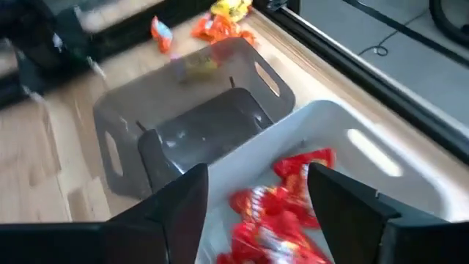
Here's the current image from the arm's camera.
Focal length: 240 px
Q1. need to line the fingers up with the grey bin at (176, 118), which way, left or right?
A1. left

Q2. Would moving the gripper 10 centimeters in its pointing direction leave it still before the grey bin at (176, 118)? (yes/no)
A2. yes

